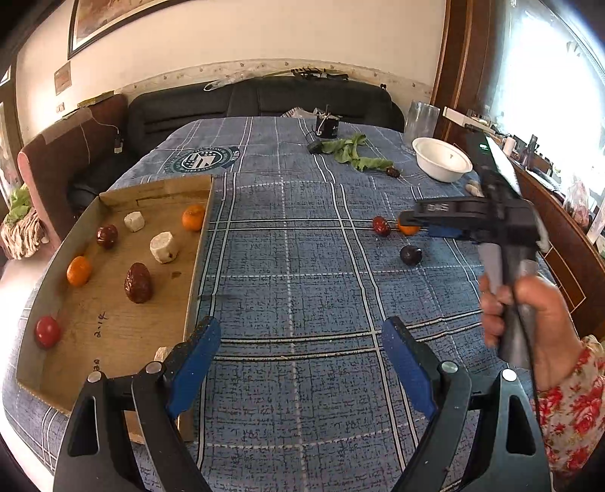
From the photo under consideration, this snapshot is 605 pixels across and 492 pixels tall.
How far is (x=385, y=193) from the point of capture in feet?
1.093

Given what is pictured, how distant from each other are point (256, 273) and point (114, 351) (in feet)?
0.532

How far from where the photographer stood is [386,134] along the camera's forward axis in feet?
1.973

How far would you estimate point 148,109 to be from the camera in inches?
42.22

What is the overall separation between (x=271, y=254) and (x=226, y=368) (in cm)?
12.8

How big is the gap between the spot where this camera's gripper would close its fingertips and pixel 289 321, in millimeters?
69

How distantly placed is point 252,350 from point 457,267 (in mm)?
262

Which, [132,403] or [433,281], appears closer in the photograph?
[132,403]

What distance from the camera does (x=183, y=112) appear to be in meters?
1.111

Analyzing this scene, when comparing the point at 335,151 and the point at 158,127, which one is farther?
the point at 158,127

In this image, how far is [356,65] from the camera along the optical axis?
113.5cm

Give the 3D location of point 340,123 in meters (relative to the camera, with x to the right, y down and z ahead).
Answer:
(0.122, -0.408, 0.633)

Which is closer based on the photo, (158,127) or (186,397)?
(186,397)

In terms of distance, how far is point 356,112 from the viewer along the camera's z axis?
1.181 m

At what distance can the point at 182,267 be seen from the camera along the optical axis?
22.0cm

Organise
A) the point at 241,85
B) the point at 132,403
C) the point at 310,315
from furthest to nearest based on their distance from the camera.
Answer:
the point at 241,85 → the point at 310,315 → the point at 132,403

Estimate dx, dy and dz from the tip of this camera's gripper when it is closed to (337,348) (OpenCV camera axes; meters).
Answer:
(0.030, 0.042, 0.049)

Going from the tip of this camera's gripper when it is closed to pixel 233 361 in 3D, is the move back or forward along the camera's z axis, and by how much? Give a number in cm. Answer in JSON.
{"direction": "forward", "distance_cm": 3.3}

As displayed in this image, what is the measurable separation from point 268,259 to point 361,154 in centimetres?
36.2

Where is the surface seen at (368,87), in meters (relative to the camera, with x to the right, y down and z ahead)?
(0.406, -1.022, 1.108)

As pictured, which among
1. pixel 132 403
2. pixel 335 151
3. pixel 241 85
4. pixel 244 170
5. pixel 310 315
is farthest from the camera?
pixel 241 85

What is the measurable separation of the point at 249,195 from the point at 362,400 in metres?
0.286

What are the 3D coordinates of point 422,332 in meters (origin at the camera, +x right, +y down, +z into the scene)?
(0.115, 0.074, 0.191)

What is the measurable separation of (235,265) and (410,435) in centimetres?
22.6

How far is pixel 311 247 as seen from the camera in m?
0.260

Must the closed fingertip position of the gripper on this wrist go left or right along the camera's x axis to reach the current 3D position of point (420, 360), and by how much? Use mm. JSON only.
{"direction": "right", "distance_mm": 45}

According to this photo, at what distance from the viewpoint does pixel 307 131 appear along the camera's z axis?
553mm
